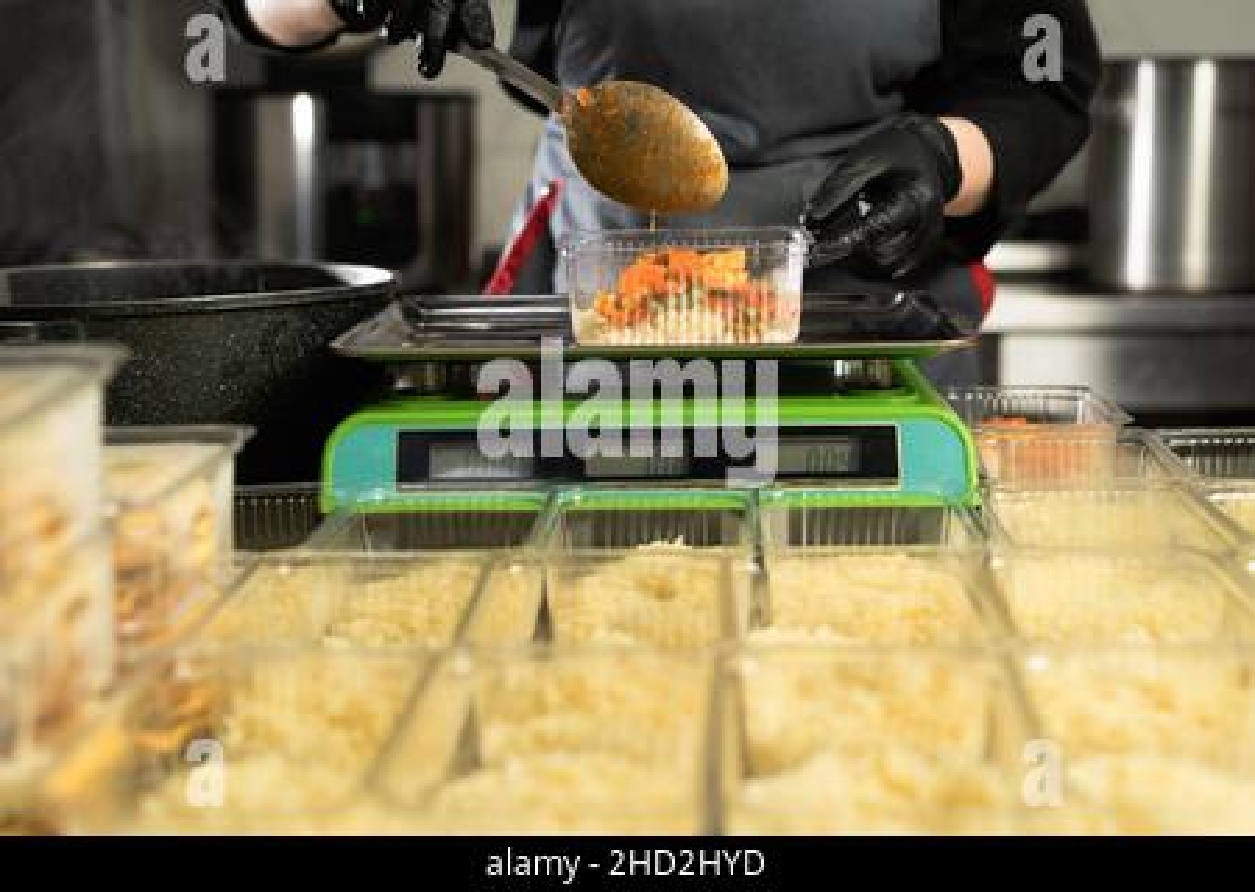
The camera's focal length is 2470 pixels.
Give me the longest visible dimension of the plastic takeout container at pixel <687, 285>.
About 0.13 m

How long is the metal tray at pixel <550, 321> in reality?
About 0.35 m

Can you tell how far the metal tray at pixel <550, 321> is from the camera?
About 1.39 m

Figure out the length of the digital kitchen scale.
About 0.30 m

